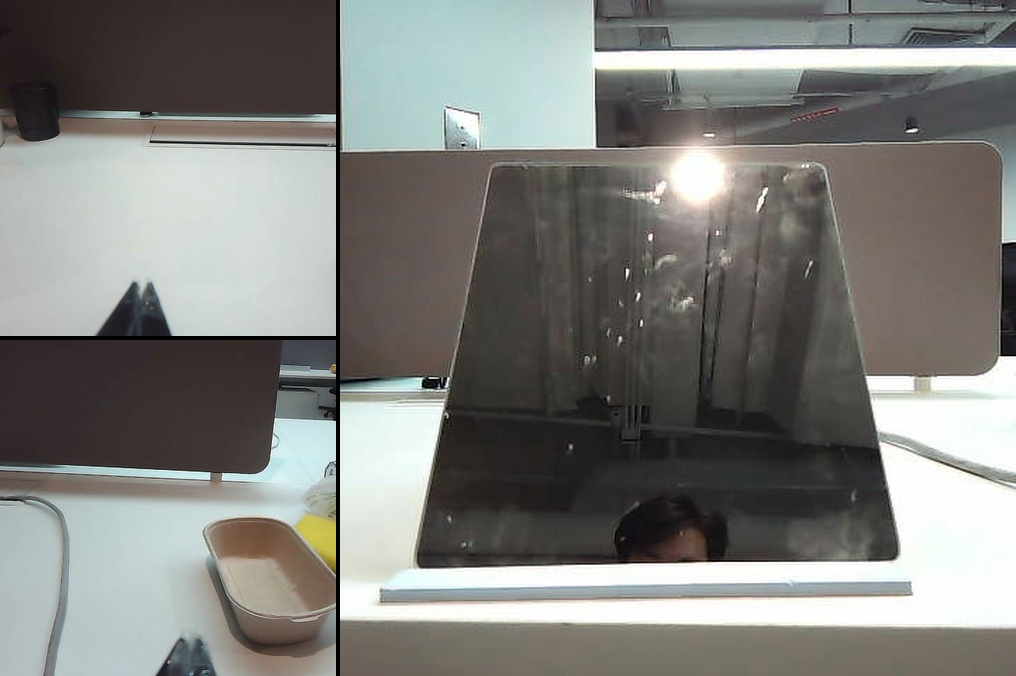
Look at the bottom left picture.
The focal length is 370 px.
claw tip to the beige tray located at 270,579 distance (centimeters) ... 33.8
